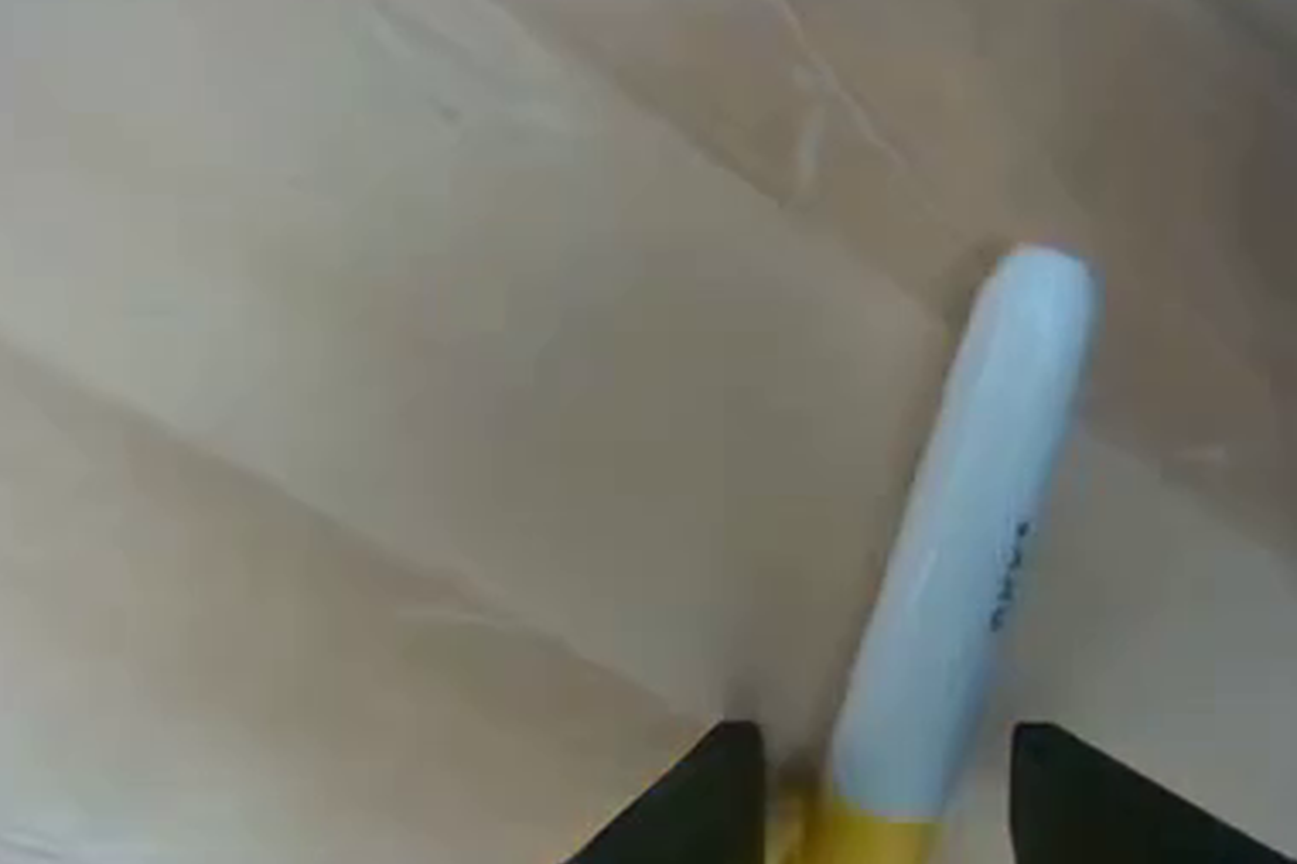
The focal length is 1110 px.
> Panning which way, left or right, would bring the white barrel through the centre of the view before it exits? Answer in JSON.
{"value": "right"}
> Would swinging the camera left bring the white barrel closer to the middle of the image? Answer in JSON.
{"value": "no"}
